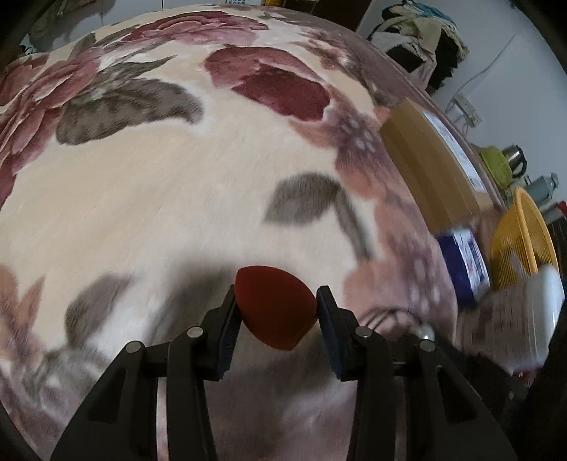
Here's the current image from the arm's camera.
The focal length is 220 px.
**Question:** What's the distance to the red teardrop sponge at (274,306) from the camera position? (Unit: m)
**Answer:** Roughly 0.097 meters from the viewpoint.

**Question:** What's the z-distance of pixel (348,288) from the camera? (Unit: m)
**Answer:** Maybe 0.165 meters.

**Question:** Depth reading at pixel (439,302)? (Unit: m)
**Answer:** Pixel (439,302) sits about 0.177 meters away.

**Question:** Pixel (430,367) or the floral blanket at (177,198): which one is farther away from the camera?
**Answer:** The floral blanket at (177,198) is deeper.

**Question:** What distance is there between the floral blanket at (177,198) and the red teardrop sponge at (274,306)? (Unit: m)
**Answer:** Estimated: 0.118 meters.

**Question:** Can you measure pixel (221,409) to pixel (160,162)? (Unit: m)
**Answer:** I get 0.207 meters.

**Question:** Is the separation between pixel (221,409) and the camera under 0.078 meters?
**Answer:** No.

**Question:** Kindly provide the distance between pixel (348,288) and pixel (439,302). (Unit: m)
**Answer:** I'd say 0.115 meters.

